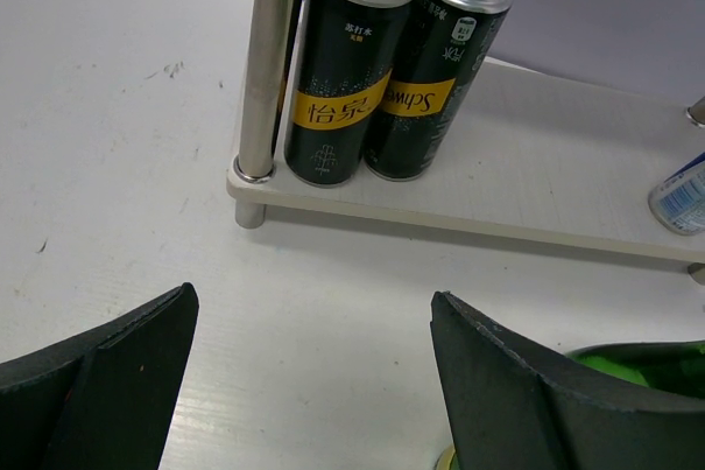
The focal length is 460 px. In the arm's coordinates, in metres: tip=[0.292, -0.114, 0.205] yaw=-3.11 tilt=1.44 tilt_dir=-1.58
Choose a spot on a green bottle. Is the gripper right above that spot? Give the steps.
Green bottle: pixel (670, 367)
Spot straight below the gripper: (251, 415)
Gap right in the picture ≈ 0.197 m
Gap up in the picture ≈ 0.007 m
Picture right, in the arm's axes = (cos(yaw), sin(yaw)) = (cos(-3.11), sin(-3.11)) = (-1.000, -0.032)
Picture up, in the arm's axes = (-sin(yaw), cos(yaw)) = (0.032, -1.000)
Move = gap right * picture right + gap up * picture up = 0.197 * (-1.000, -0.032) + 0.007 * (0.032, -1.000) = (-0.197, -0.013) m
New position = tip + move = (0.292, -0.114) + (-0.197, -0.013) = (0.095, -0.127) m
Length of the move = sqrt((-0.197)^2 + (-0.013)^2) = 0.197 m
Lined up (within 0.02 m)? 0.197 >= 0.02, so no
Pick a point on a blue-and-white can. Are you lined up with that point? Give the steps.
Blue-and-white can: pixel (677, 198)
Spot straight below the gripper: (251, 415)
Gap right in the picture ≈ 0.323 m
Gap up in the picture ≈ 0.169 m
Picture right, in the arm's axes = (cos(yaw), sin(yaw)) = (cos(-3.11), sin(-3.11)) = (-1.000, -0.032)
Picture up, in the arm's axes = (-sin(yaw), cos(yaw)) = (0.032, -1.000)
Move = gap right * picture right + gap up * picture up = 0.323 * (-1.000, -0.032) + 0.169 * (0.032, -1.000) = (-0.318, -0.179) m
New position = tip + move = (0.292, -0.114) + (-0.318, -0.179) = (-0.026, -0.293) m
Length of the move = sqrt((-0.318)^2 + (-0.179)^2) = 0.365 m
Lined up (within 0.02 m)? 0.365 >= 0.02, so no
